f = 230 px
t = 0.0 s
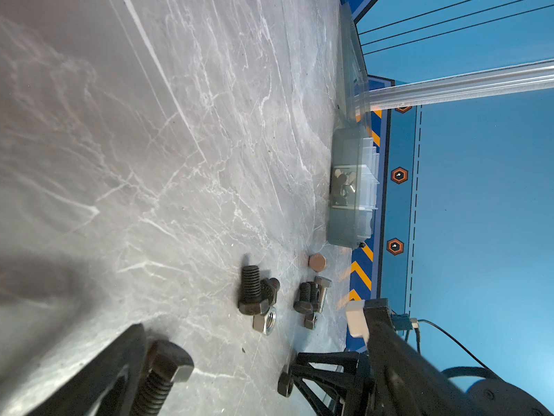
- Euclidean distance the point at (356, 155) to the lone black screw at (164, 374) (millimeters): 378
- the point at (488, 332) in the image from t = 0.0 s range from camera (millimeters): 635
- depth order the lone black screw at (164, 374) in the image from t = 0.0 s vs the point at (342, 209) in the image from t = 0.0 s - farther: point at (342, 209) in the image from t = 0.0 s
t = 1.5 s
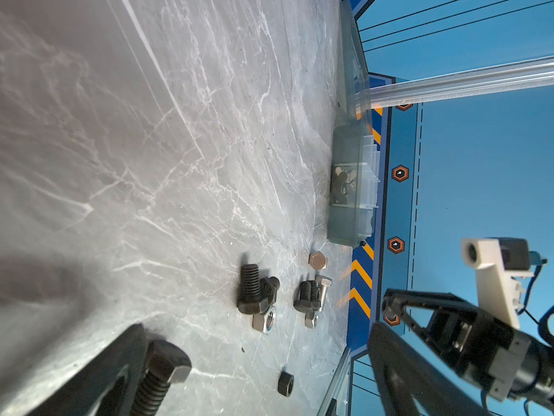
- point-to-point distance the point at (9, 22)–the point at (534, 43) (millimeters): 804
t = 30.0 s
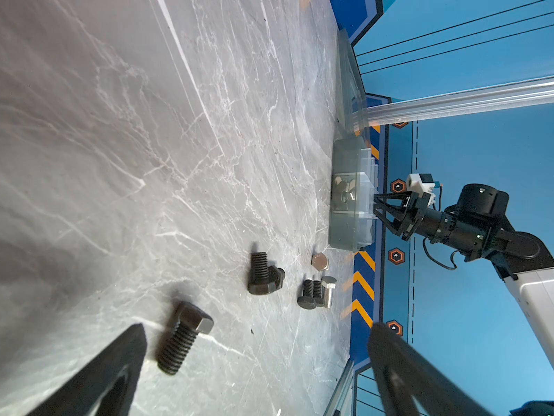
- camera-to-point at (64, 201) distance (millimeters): 90
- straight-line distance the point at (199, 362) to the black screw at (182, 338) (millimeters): 44
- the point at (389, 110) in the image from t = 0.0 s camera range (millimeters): 738
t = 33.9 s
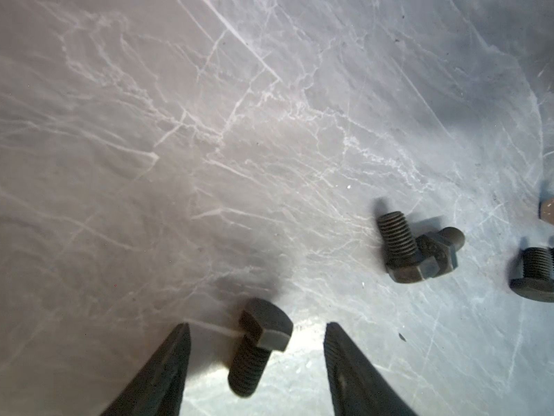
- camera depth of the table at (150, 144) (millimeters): 93
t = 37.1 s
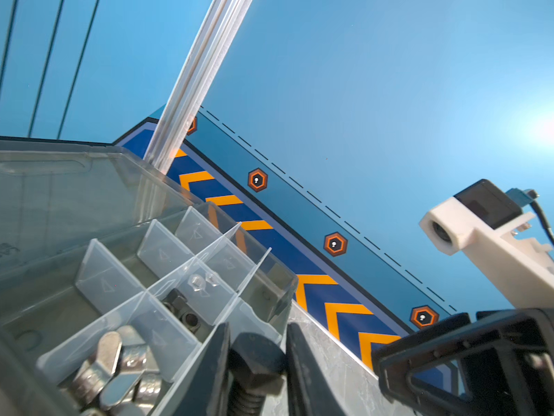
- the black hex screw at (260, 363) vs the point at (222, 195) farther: point at (222, 195)
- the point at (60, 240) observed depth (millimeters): 225
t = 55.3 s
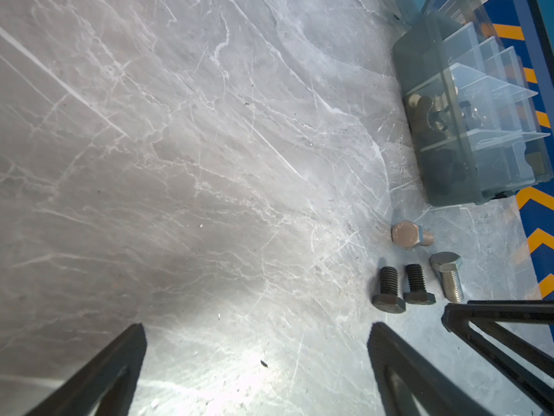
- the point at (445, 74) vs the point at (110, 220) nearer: point at (110, 220)
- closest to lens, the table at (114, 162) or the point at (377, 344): point at (377, 344)
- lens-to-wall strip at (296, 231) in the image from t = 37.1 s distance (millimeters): 483
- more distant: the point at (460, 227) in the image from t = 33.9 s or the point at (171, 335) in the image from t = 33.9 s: point at (460, 227) in the image from t = 33.9 s
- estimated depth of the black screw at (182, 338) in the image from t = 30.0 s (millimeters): 132
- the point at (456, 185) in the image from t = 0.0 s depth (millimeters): 664
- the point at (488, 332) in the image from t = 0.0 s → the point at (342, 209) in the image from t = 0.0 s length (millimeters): 553
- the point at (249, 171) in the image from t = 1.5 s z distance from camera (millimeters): 193
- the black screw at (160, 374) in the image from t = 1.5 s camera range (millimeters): 107
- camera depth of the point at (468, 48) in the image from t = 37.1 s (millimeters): 381
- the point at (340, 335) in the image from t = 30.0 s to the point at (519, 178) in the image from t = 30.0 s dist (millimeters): 581
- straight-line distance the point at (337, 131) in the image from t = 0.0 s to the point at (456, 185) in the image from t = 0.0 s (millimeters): 454
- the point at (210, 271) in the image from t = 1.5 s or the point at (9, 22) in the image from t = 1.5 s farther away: point at (210, 271) in the image from t = 1.5 s
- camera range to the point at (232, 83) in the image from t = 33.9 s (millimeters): 107
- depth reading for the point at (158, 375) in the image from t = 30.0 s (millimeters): 134
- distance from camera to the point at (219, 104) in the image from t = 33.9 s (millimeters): 104
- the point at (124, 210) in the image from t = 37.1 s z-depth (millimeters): 318
